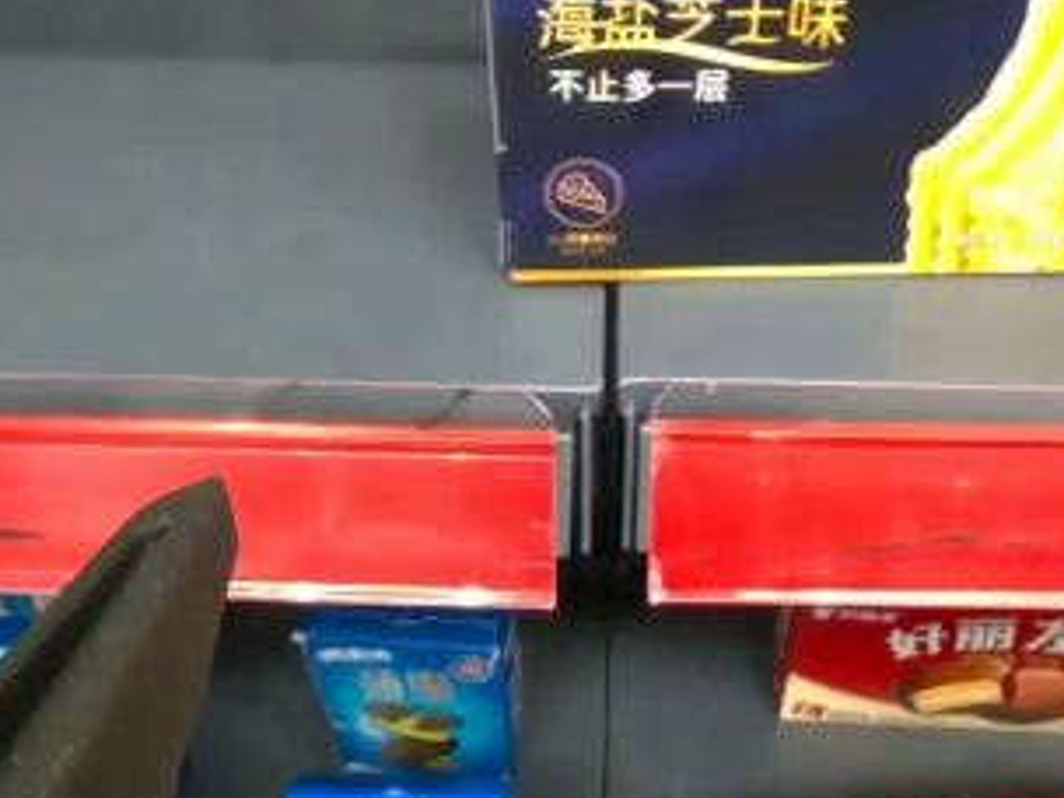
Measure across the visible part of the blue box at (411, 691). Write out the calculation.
Physical size ≈ 10.3 cm
Opposite edges: (320, 691), (516, 691)
Apparent size = 516 − 320 = 196 px
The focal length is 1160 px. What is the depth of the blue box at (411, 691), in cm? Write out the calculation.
Depth = focal length × physical size ÷ apparent size = 1160 × 10.3 ÷ 196 = 61.0 cm
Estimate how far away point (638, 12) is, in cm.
22.4
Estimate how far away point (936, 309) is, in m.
0.263
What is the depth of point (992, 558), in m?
0.256
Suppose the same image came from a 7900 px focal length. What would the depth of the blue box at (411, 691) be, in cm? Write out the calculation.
Depth = focal length × physical size ÷ apparent size = 7900 × 10.3 ÷ 196 = 415.2 cm
